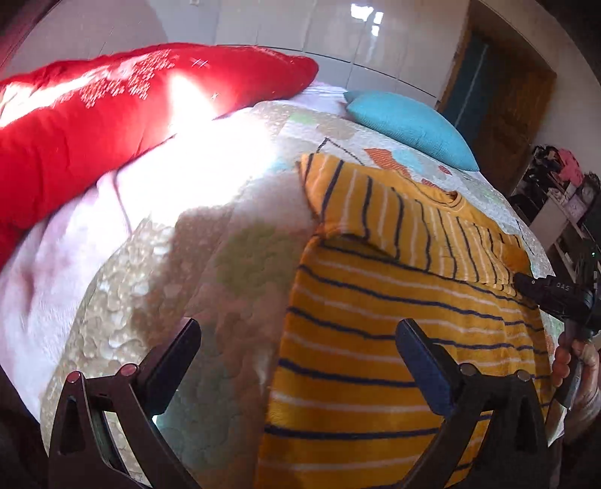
viewer distance to the spot at (150,179): 247 mm
nearer of the spot at (399,398) and the spot at (406,210): The spot at (399,398)
depth at the spot at (355,315): 175 mm
sensor-to-spot at (432,168) distance: 470 mm
the spot at (439,242) camera depth: 241 mm
